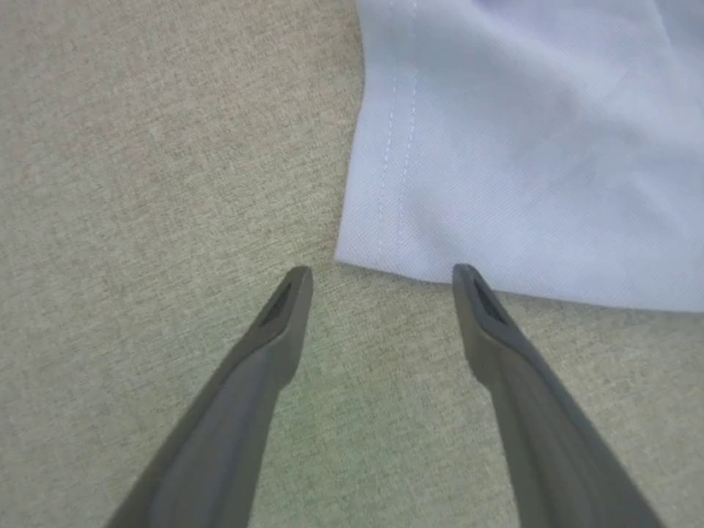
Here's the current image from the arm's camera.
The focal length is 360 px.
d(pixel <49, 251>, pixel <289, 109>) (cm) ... 10
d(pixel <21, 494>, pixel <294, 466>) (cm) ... 11
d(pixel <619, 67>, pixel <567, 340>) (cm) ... 9
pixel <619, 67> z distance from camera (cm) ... 11
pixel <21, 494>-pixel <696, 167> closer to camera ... pixel <696, 167>
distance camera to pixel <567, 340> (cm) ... 12
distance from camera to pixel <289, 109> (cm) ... 12
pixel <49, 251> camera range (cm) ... 13
